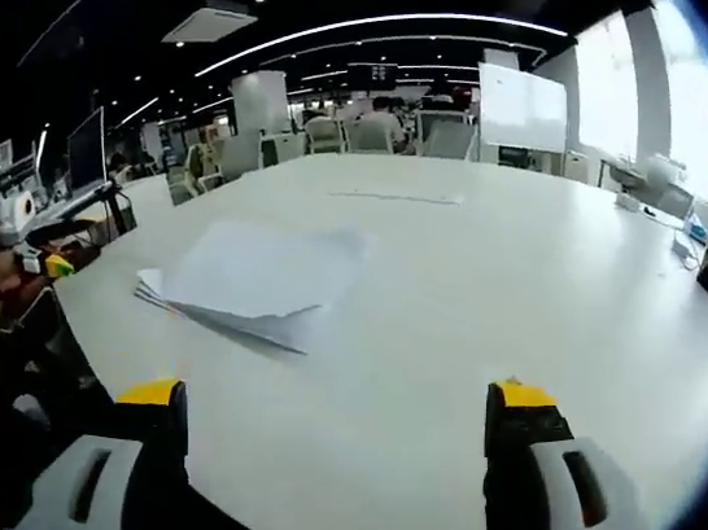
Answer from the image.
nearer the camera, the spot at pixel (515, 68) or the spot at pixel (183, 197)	the spot at pixel (183, 197)
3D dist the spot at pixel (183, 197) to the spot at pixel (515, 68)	606.9 centimeters
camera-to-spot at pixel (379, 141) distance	237.1 centimeters
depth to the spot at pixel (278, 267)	33.7 centimeters
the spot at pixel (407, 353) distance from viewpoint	21.5 centimeters
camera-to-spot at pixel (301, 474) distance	12.9 centimeters
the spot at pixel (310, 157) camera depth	118.9 centimeters
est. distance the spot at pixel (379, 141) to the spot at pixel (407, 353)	248.9 centimeters
